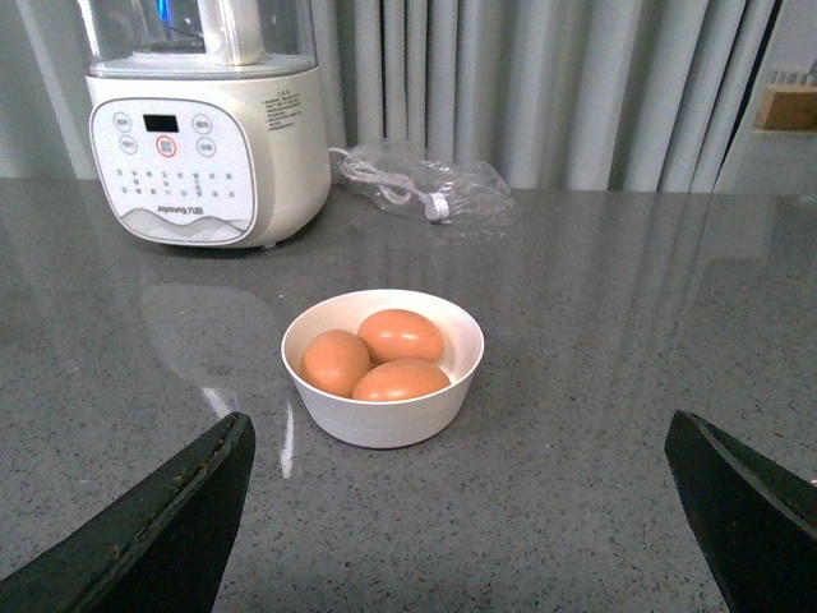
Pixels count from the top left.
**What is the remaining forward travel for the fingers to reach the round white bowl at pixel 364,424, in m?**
0.126m

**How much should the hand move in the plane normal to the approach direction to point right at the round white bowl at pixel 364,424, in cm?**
Left by 3.2cm, then down by 11.5cm

